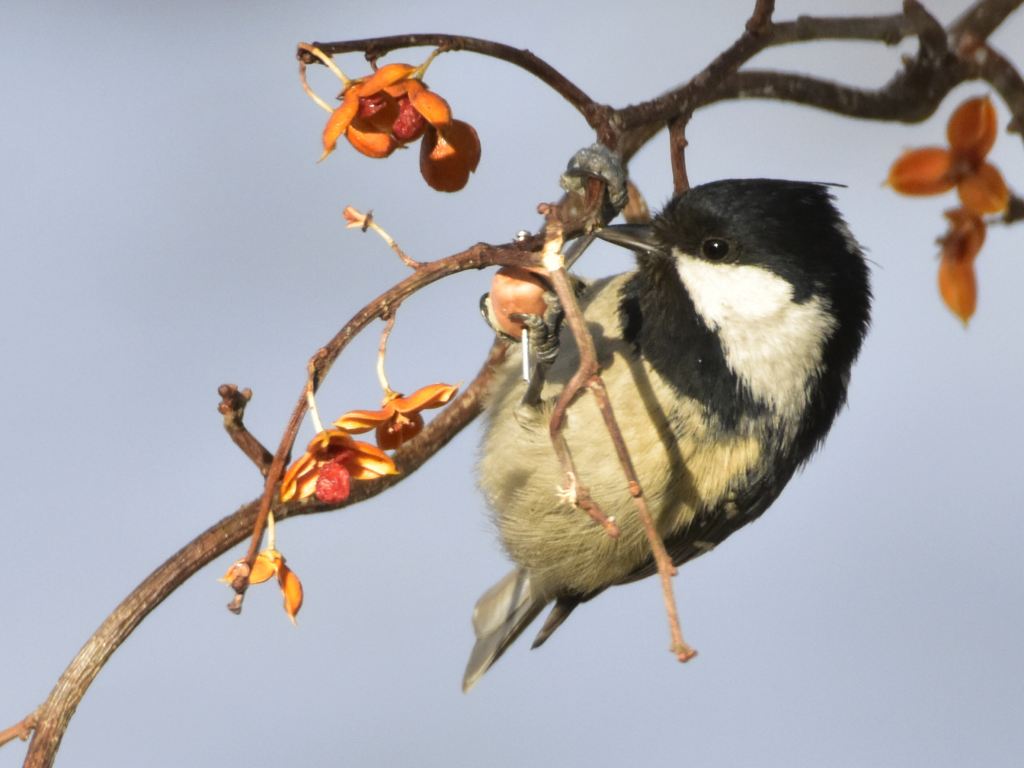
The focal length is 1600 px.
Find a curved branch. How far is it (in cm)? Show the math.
Location: (339, 345)
Endpoints: (228, 606), (477, 244)
Size in the image = sqrt((477 - 228)^2 + (606 - 244)^2) = 439 px
Real size ≈ 6.5 cm
Distance from the camera = focal length * real size / size in the image = 1600 * 6.5 / 439 = 23.7 cm
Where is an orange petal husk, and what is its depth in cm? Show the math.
Location: (961, 262)
Endpoints: (957, 317), (964, 210)
Size in the image = sqrt((964 - 957)^2 + (317 - 210)^2) = 107 px
Real size ≈ 1.7 cm
Distance from the camera = focal length * real size / size in the image = 1600 * 1.7 / 107 = 25.4 cm
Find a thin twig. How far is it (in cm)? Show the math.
Location: (603, 402)
Endpoints: (548, 209), (683, 660)
Size in the image = sqrt((683 - 548)^2 + (660 - 209)^2) = 471 px
Real size ≈ 6.9 cm
Distance from the camera = focal length * real size / size in the image = 1600 * 6.9 / 471 = 23.4 cm
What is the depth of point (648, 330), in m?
0.353
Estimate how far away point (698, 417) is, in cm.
35.6
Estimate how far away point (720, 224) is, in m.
0.340
